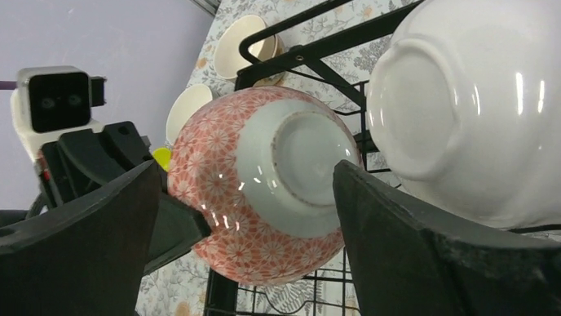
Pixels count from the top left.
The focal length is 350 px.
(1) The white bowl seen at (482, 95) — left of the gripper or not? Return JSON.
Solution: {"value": false}
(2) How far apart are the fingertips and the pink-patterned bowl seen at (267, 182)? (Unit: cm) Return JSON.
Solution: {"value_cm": 1.3}
